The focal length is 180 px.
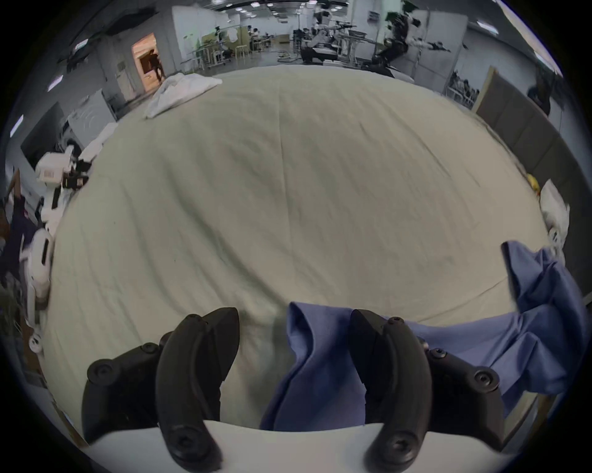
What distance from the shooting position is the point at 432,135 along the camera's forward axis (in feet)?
0.49

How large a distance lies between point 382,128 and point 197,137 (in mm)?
201

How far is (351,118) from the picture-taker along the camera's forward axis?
0.499ft

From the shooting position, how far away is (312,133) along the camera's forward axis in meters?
0.15

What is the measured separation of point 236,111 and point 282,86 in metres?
0.11

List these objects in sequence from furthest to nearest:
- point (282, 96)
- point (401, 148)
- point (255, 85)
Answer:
point (255, 85), point (282, 96), point (401, 148)

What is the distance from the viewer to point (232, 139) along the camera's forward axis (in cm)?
14.9

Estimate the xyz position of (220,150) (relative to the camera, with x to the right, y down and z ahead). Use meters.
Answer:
(-0.073, -0.085, 0.146)

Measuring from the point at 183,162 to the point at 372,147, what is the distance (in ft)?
0.62

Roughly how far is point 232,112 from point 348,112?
13.4 cm

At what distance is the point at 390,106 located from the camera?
17.5 cm

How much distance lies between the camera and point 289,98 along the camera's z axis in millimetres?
175

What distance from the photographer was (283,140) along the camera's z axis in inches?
5.76

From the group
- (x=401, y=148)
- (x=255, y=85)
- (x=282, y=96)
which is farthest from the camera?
(x=255, y=85)

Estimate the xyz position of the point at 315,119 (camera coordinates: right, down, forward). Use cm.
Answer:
(1.9, -12.1, 15.2)

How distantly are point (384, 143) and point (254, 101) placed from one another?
16.6 centimetres

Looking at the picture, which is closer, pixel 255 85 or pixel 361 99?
pixel 361 99

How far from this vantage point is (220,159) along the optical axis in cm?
14.5

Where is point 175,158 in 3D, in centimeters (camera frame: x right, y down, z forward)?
(-13.1, -8.5, 14.7)

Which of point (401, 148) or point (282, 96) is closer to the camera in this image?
point (401, 148)

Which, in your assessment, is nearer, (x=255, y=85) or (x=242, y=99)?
(x=242, y=99)

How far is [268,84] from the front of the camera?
21.5 cm

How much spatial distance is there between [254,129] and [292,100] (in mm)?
72
